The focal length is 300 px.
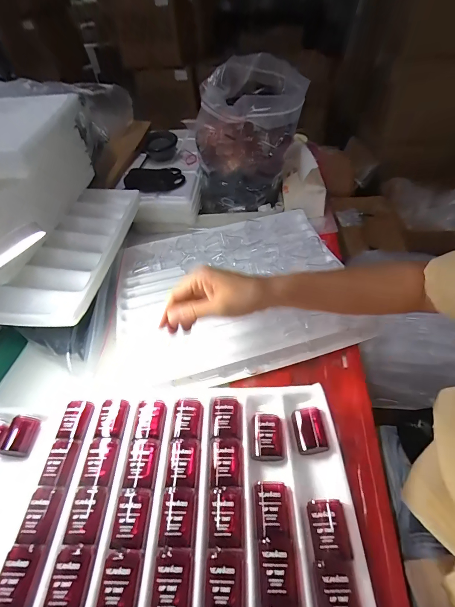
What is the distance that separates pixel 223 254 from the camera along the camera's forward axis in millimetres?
563

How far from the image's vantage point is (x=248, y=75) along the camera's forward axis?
25.15 inches

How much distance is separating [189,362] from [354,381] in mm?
243

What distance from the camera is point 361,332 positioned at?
0.447 metres

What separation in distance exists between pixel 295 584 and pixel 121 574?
0.444 ft

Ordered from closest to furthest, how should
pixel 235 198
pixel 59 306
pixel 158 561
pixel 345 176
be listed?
pixel 158 561, pixel 59 306, pixel 235 198, pixel 345 176

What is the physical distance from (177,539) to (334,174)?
4.883ft

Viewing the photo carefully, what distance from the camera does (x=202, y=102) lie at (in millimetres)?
523

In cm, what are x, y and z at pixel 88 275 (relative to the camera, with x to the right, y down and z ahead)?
(-20.5, -4.2, 44.9)

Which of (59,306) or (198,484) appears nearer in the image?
(198,484)

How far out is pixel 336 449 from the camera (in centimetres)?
30.2

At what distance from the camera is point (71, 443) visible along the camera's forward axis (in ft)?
1.051

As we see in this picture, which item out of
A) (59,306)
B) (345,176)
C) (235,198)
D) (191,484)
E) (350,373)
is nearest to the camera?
(191,484)

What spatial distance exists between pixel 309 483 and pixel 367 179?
1.585 m

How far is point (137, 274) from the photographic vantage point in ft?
1.835

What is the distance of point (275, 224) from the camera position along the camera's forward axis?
0.622m

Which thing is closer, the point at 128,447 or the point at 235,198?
the point at 128,447

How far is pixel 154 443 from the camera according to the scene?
314 millimetres

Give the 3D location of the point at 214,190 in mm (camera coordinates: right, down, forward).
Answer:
(-30, -252, 666)

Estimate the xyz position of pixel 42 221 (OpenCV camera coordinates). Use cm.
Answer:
(-30.6, -13.7, 50.0)

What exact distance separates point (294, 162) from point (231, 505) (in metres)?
0.661

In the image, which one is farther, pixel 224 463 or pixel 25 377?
pixel 25 377

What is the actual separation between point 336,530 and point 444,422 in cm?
17.9
